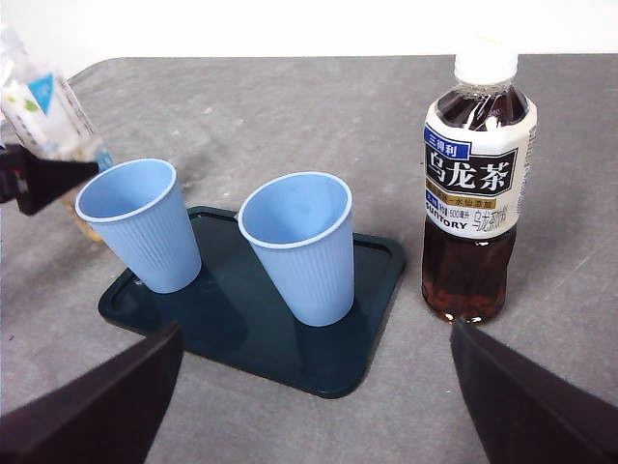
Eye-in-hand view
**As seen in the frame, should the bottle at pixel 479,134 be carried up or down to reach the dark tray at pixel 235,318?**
down

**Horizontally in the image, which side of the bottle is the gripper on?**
left

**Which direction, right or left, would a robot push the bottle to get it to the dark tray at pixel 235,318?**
left

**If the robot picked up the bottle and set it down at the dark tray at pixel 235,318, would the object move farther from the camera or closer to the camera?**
farther

